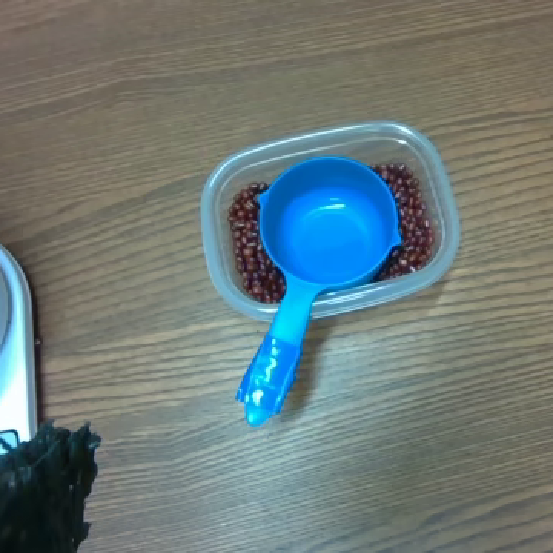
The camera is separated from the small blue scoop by 0.36 metres.
